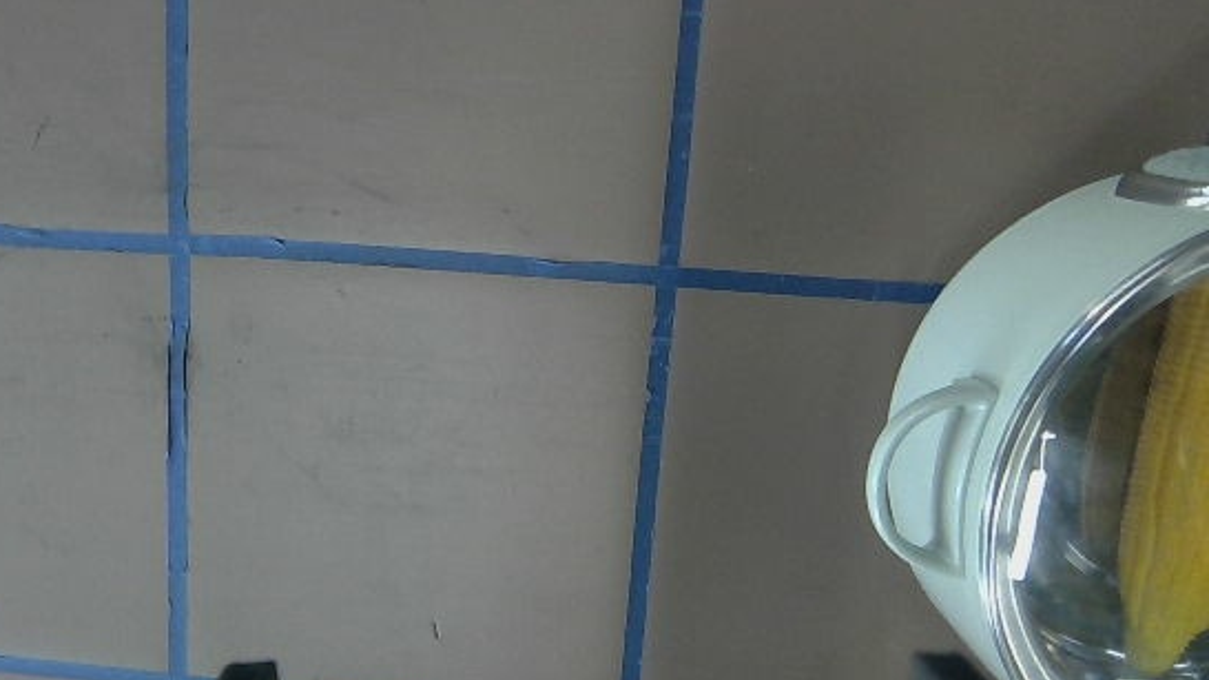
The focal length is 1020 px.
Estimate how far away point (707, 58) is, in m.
0.47
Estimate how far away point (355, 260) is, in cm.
50.2
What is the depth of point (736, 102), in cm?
47.4
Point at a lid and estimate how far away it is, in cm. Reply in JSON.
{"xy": [1099, 530], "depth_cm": 44.1}
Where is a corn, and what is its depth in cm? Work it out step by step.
Position in the image: (1168, 499)
Edges: (1163, 340), (1163, 670)
Span in pixels = 670 - 340 = 330 px
Actual span ~ 14.2 cm
Depth = focal length * actual span / span in pixels = 1020 * 14.2 / 330 = 43.9 cm
